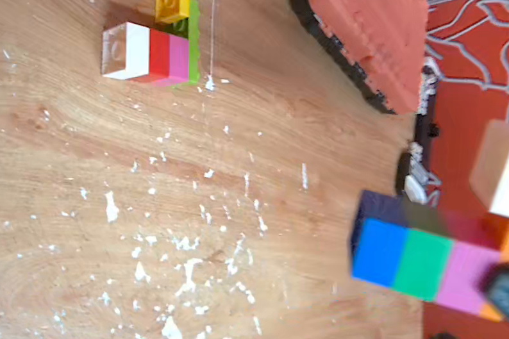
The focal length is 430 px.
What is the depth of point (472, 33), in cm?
84.9
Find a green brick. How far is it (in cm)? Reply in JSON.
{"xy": [426, 249], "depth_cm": 20.5}
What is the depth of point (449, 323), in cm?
74.1
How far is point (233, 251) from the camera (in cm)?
39.9
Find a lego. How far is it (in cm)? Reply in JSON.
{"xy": [127, 41], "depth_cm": 29.6}
